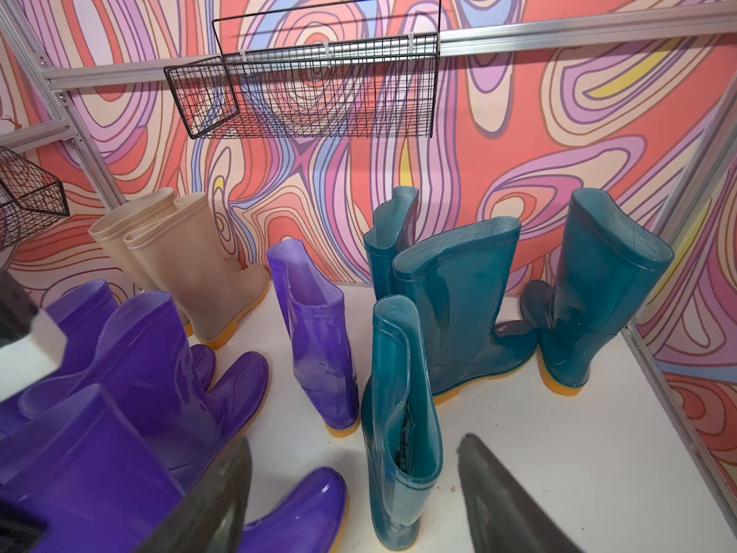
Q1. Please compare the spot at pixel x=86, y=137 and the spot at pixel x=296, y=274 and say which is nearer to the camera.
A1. The closer one is the spot at pixel x=296, y=274.

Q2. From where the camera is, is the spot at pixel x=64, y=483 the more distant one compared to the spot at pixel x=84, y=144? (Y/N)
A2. N

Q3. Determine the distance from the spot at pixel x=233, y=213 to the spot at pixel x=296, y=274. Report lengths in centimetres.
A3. ~48.8 centimeters

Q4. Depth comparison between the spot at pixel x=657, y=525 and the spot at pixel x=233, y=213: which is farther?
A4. The spot at pixel x=233, y=213 is the farther one.

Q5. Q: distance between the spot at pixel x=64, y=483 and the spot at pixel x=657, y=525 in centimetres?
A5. About 59.9 centimeters.

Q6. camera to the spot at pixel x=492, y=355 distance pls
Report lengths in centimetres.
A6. Approximately 51.6 centimeters.

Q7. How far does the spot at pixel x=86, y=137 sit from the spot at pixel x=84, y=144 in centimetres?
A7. My estimate is 1.7 centimeters.

